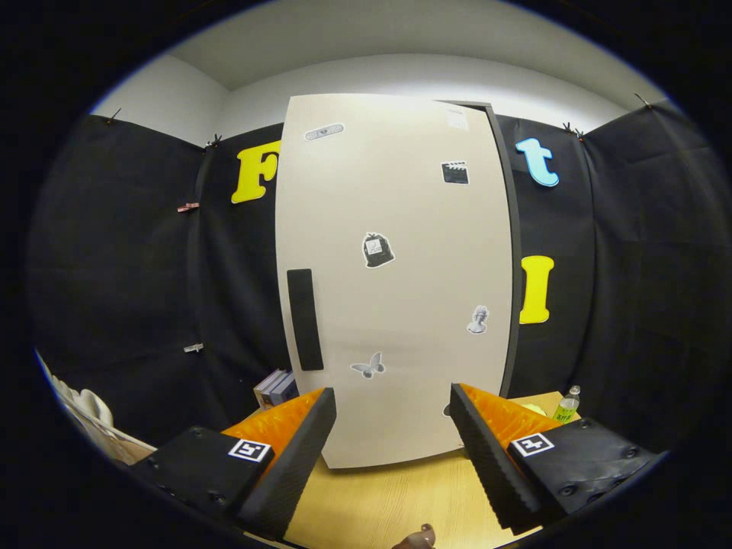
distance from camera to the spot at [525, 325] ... 790mm.
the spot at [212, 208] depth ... 887mm.
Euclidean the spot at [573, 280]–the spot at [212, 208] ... 1520mm.
